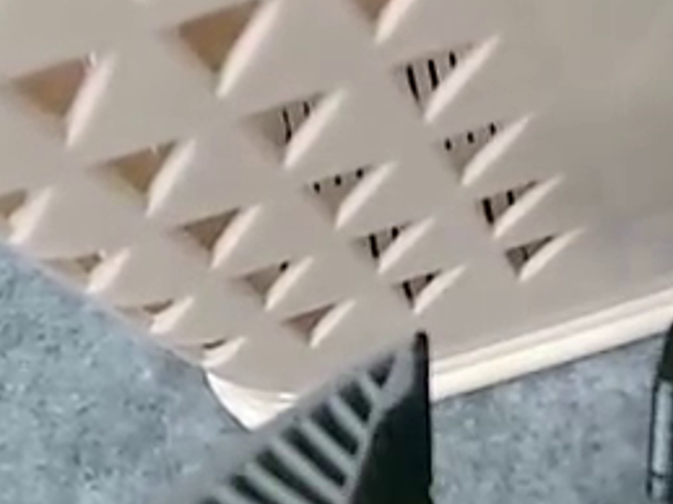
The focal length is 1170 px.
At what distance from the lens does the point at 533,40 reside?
0.11 meters

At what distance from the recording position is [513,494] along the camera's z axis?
0.18m

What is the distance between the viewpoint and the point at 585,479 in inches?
7.01

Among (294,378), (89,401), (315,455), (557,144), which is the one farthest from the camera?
(89,401)

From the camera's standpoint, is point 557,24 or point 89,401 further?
point 89,401

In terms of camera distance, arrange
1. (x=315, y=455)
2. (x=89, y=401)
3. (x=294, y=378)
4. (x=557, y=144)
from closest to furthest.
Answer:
1. (x=315, y=455)
2. (x=557, y=144)
3. (x=294, y=378)
4. (x=89, y=401)

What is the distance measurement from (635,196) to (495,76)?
36 mm

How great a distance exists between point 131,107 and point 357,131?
23 mm

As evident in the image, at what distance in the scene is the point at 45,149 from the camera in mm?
120

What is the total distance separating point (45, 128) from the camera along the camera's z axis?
11.7cm

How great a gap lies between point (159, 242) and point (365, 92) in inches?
1.38

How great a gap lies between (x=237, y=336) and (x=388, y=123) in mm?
54

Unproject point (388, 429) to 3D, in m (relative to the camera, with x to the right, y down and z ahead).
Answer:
(0.005, 0.017, 0.115)

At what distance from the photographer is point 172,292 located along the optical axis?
152 mm

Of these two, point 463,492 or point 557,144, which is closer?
point 557,144

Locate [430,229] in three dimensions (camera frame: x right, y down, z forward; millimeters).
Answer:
(11, -3, 146)

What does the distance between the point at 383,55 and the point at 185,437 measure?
0.364ft

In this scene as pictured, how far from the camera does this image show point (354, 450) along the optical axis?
0.361ft

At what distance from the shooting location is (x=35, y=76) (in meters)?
0.11

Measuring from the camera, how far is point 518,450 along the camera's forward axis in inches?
7.23

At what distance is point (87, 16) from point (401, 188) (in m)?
0.05

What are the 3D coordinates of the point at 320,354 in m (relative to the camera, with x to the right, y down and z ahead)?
(-0.002, 0.015, 0.176)
